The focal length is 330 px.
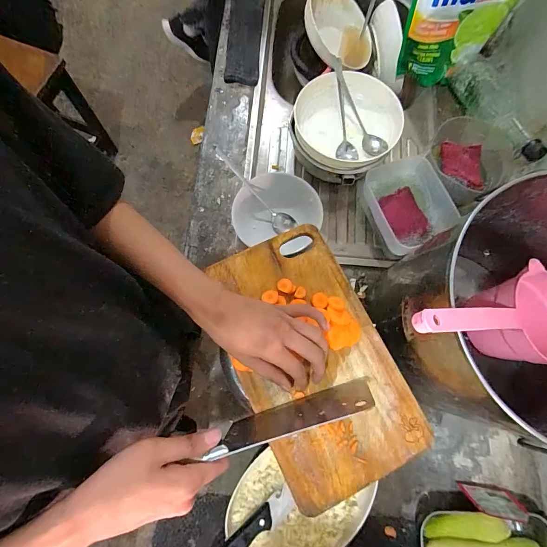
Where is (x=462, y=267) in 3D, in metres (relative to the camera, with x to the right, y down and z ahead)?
(0.361, -0.012, 0.624)

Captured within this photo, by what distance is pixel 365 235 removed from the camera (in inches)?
24.79

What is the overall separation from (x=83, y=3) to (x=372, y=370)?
2611mm

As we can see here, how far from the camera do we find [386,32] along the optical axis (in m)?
0.808

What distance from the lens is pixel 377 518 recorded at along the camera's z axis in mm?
500

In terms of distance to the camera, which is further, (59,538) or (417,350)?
(417,350)

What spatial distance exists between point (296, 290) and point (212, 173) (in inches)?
13.89

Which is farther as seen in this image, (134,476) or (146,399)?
(146,399)

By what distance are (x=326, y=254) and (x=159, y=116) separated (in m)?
1.644

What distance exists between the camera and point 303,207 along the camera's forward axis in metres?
0.605

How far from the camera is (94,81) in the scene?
5.516 ft

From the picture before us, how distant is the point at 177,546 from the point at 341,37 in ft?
3.566

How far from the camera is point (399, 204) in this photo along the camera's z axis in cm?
60.2

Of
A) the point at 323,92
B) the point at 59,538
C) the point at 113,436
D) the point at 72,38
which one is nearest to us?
the point at 59,538

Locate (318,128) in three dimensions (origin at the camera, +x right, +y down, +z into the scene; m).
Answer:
(0.083, -0.270, 0.606)

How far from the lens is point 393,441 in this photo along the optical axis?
0.380 meters

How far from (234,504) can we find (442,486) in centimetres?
32.5

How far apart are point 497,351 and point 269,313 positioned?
34.5 cm

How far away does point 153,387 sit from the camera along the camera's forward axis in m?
0.379

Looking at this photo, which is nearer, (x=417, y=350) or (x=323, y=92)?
(x=417, y=350)

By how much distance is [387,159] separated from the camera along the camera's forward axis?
59.5cm

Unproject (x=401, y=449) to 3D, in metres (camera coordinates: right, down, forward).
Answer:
(0.149, 0.204, 0.378)

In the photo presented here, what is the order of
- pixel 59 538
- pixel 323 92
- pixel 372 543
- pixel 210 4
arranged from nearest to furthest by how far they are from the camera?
pixel 59 538, pixel 372 543, pixel 323 92, pixel 210 4
